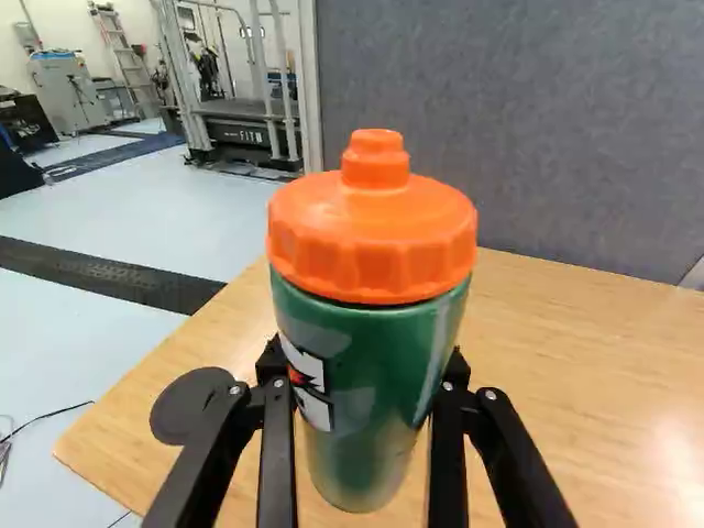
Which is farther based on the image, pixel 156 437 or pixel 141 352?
pixel 141 352

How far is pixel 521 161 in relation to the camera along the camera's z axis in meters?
0.511

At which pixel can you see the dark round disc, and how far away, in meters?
(190,404), 0.317 meters

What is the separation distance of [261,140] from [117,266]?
1.646 meters

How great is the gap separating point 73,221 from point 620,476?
3.175 metres

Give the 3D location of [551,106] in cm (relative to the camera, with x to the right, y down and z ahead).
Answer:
(33.7, -29.8, 45.0)

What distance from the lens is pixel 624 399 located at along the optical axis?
13.29 inches

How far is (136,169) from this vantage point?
295.2 cm

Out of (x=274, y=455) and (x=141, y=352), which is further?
(x=141, y=352)

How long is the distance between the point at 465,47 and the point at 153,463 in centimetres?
73.5

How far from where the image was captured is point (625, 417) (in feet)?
1.048

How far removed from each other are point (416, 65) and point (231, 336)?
576 mm

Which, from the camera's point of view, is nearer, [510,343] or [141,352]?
[510,343]

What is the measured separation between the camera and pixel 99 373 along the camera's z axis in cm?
107.8

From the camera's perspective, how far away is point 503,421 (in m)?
0.107

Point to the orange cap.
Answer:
(374,241)

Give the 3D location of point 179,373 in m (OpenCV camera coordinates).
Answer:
(-0.240, 0.131, 0.347)

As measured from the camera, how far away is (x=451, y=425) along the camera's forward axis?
0.107 metres

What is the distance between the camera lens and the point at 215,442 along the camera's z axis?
9.6 cm
